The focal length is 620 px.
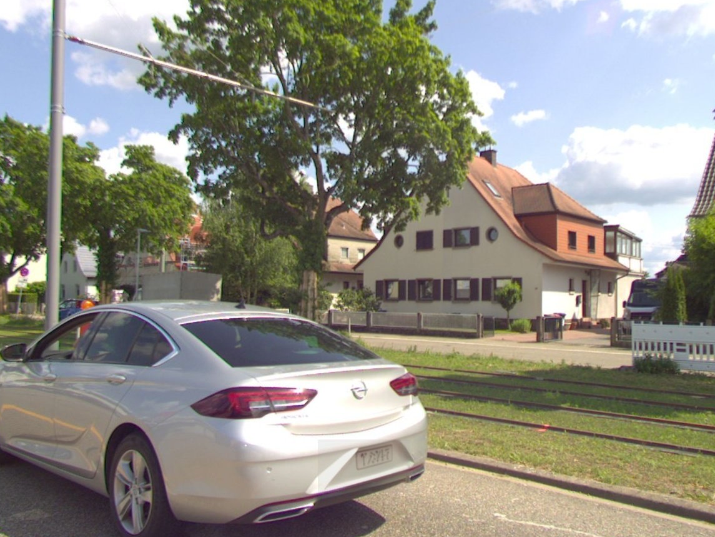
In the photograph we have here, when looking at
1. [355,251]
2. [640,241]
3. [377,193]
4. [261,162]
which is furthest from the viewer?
[355,251]

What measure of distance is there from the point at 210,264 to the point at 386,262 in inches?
427

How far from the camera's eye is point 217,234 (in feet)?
124

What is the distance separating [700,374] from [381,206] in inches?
630

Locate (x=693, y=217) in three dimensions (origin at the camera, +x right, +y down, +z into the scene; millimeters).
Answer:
(16322, -2407, 29534)

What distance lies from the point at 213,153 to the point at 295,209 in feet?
18.0

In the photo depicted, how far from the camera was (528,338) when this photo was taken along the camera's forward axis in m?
27.3

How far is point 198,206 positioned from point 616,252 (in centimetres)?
2636

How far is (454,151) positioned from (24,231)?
109 feet

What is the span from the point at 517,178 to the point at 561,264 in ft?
36.6

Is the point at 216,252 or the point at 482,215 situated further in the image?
the point at 216,252

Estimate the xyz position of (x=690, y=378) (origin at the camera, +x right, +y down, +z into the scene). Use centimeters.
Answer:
(678, 217, 1236)

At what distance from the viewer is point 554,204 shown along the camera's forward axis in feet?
109

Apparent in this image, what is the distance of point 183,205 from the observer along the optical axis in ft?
110

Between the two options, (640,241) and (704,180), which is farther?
(640,241)

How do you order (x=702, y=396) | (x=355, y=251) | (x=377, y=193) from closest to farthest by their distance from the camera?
(x=702, y=396) → (x=377, y=193) → (x=355, y=251)

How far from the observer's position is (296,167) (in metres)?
28.6

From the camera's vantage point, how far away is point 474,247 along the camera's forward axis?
33.6 metres

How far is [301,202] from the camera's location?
25348mm

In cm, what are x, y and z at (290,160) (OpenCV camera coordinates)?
(-273, -433, 2605)

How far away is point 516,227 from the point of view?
108 ft

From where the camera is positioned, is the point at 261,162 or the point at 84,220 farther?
the point at 84,220

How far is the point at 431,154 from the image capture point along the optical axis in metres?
21.9
